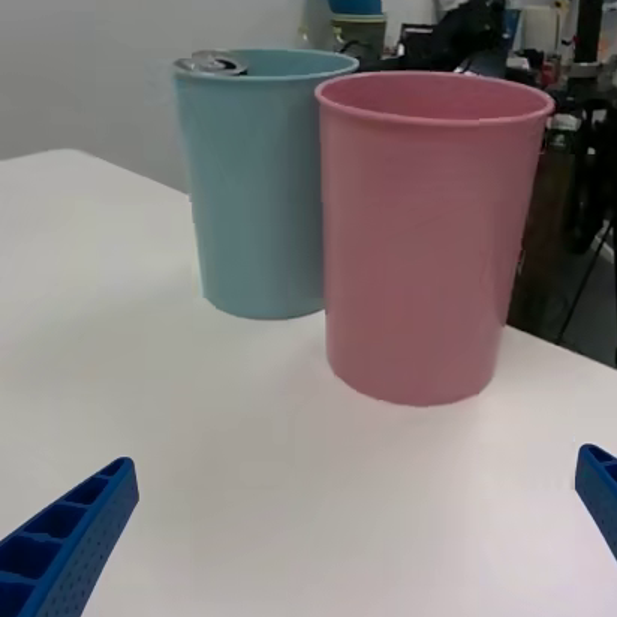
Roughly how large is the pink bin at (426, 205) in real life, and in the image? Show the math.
Actual size ≈ 26.2 cm
Edges: (435, 74), (435, 403)
Size in pixels = 403 − 74 = 329 px
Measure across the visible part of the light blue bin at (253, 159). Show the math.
Actual size ≈ 26.3 cm
Edges: (265, 50), (265, 318)
Size in pixels = 318 − 50 = 268 px
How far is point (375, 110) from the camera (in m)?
0.475
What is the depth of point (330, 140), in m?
0.391
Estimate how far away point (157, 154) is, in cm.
170.8
